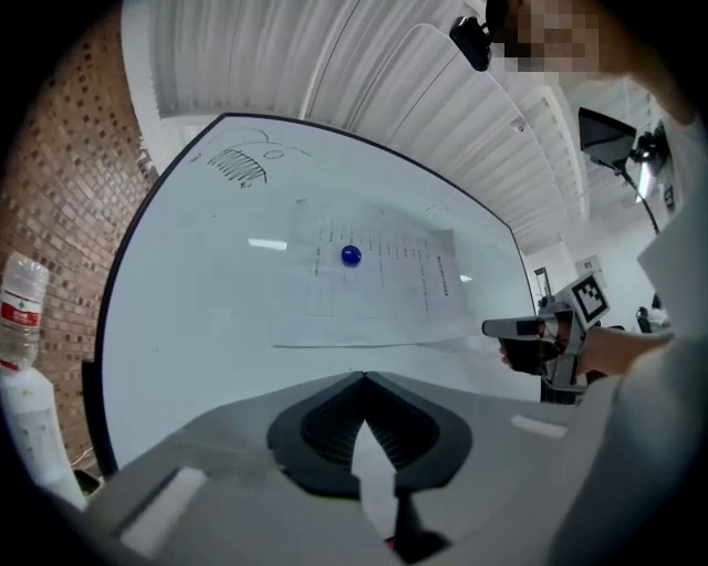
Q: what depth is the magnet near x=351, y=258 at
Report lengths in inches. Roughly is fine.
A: 9in
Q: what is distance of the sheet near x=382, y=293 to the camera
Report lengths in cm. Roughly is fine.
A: 23cm
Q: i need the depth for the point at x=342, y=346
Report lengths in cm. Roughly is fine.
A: 19cm
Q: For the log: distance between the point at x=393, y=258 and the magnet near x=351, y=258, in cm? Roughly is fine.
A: 7cm
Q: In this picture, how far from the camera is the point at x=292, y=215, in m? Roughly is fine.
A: 0.21m
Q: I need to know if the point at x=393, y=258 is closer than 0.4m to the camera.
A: yes
